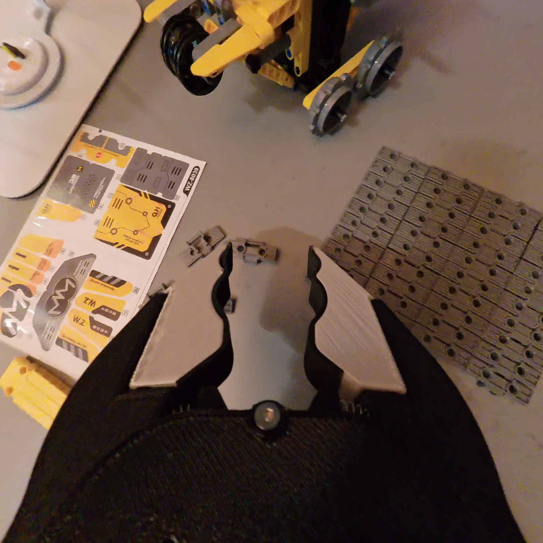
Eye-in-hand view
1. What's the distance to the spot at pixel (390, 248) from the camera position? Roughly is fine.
About 16 cm.
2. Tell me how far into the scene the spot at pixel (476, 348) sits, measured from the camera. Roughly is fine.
About 14 cm.
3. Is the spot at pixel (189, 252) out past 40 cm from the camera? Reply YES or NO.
NO.
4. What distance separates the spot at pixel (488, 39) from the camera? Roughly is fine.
About 19 cm.
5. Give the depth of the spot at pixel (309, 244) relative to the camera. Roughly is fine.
About 17 cm.
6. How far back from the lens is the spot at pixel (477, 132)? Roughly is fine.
About 18 cm.
